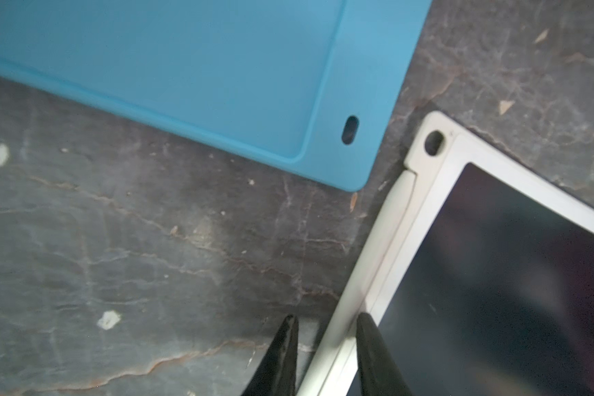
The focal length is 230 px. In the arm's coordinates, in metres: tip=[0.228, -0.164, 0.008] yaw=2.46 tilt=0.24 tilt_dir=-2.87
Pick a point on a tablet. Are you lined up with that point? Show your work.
Tablet: pixel (501, 280)
Spot straight below the gripper: (324, 330)
Gap right in the image ≈ 0.076 m
Gap up in the image ≈ 0.018 m
Image right, in the arm's axes = (cos(yaw), sin(yaw)) = (cos(2.46), sin(2.46)) = (-0.777, 0.630)
Image up, in the arm's axes = (-sin(yaw), cos(yaw)) = (-0.630, -0.777)
Move = gap right * image right + gap up * image up = 0.076 * (-0.777, 0.630) + 0.018 * (-0.630, -0.777) = (-0.070, 0.034) m
New position = tip + move = (0.228, -0.164) + (-0.070, 0.034) = (0.158, -0.130) m
Distance to move = sqrt((-0.070)^2 + 0.034^2) = 0.078 m
Lined up (within 0.02 m)? 0.078 >= 0.02, so no
